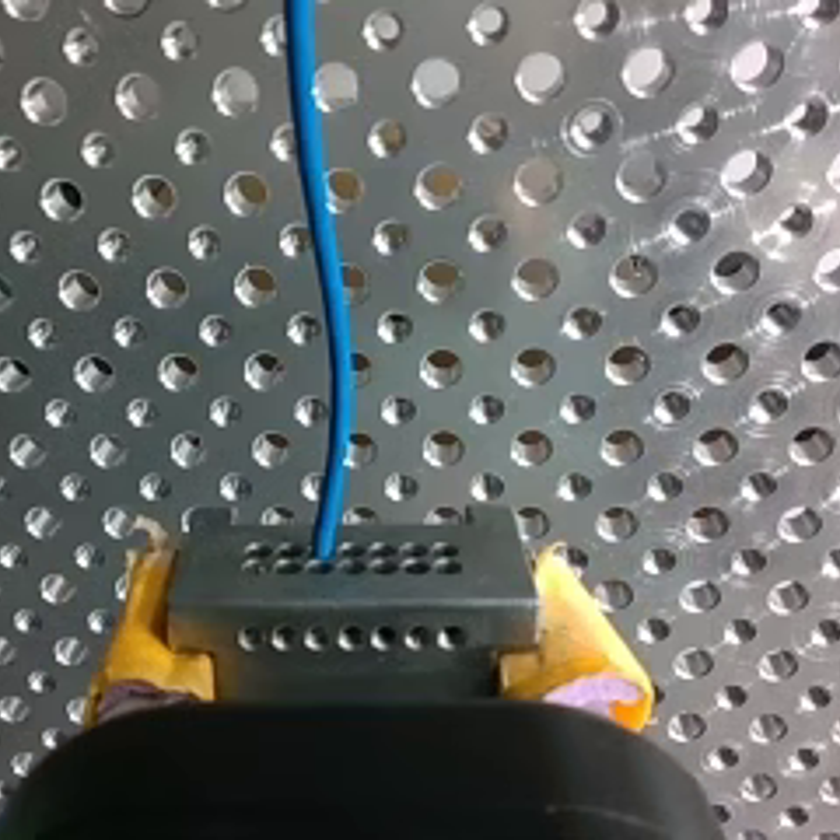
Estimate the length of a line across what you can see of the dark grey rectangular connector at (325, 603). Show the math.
Real size ≈ 4.1 cm
Edges: (169, 603), (537, 603)
Size in the image = 537 - 169 = 368 px
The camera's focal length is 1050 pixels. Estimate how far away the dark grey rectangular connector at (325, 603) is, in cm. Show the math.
Depth = focal length * real size / size in the image = 1050 * 4.1 / 368 = 11.7 cm
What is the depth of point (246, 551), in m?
0.124
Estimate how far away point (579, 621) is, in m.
0.116
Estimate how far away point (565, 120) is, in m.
0.208
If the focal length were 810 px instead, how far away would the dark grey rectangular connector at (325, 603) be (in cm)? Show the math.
Depth = focal length * real size / size in the image = 810 * 4.1 / 368 = 9.0 cm
